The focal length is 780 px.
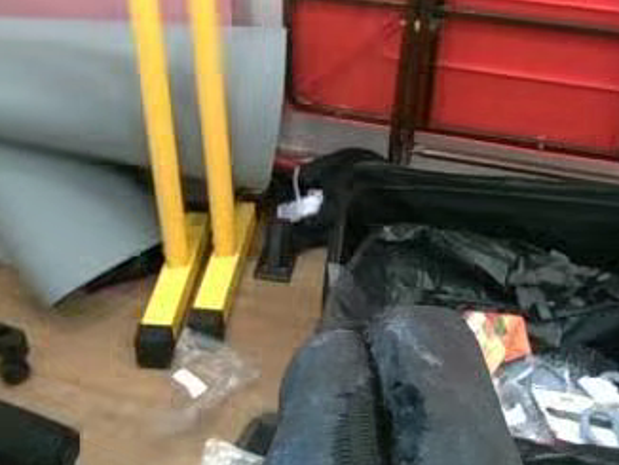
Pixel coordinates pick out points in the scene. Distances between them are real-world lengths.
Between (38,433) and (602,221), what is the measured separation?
2.518 ft

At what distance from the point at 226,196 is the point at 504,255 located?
0.46 m

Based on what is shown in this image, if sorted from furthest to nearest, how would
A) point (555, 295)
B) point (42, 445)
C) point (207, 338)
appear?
point (207, 338)
point (555, 295)
point (42, 445)

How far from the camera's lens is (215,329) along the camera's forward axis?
1.23 meters

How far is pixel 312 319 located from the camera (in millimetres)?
1291

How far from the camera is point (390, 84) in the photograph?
1.33 m

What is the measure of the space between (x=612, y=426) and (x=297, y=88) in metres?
0.77

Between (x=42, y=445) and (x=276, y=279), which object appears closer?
(x=42, y=445)

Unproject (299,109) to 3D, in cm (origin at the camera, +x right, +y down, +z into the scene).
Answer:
(-1.7, -22.3, 140.5)

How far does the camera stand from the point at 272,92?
122.1cm

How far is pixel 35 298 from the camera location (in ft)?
4.37

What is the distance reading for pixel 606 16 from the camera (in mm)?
1163

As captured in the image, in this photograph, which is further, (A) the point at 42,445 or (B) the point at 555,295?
(B) the point at 555,295

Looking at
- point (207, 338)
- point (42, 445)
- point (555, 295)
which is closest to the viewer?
point (42, 445)

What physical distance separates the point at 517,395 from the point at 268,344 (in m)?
0.42

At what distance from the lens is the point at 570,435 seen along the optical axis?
920mm

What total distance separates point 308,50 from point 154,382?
2.007 feet

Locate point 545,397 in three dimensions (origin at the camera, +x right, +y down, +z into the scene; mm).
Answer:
(304, 212, 983)

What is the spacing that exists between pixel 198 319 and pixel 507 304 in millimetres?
481

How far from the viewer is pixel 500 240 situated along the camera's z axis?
3.591ft

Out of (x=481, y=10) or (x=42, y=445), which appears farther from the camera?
(x=481, y=10)

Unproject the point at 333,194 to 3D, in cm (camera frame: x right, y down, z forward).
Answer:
(4.6, -6.9, 143.1)

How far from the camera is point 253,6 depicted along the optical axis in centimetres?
137.9
